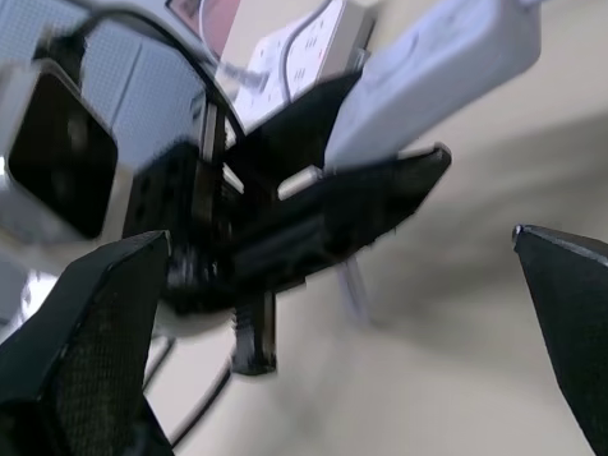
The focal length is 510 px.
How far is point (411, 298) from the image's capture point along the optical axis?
0.229 m

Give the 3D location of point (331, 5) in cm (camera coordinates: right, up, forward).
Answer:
(1.9, 15.7, 34.7)

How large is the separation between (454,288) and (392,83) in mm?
116

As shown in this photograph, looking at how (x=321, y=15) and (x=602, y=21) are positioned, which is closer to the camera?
(x=602, y=21)

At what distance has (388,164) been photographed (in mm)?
131

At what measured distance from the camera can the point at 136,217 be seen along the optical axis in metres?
0.165

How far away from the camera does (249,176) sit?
0.619 feet

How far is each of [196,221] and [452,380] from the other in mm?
116

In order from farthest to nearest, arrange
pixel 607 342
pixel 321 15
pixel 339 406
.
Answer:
pixel 321 15 → pixel 339 406 → pixel 607 342

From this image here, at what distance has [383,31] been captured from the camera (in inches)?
12.96

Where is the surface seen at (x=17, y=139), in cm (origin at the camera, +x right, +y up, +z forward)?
(-7.2, 2.2, 12.3)

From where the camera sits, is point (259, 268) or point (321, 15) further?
point (321, 15)

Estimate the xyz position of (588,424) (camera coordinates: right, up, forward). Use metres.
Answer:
(0.044, -0.030, 0.079)

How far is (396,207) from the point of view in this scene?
139mm

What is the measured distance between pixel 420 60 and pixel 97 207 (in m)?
0.102

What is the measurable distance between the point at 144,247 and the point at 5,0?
4.082 ft

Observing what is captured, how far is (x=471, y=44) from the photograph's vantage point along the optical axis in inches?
3.93

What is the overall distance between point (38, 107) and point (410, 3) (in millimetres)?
253

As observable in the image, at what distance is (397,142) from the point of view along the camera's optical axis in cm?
12.9

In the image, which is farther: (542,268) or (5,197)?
(5,197)

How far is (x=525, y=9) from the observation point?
0.100m

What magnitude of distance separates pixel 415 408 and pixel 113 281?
16.7cm

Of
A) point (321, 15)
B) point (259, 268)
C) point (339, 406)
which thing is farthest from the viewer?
point (321, 15)
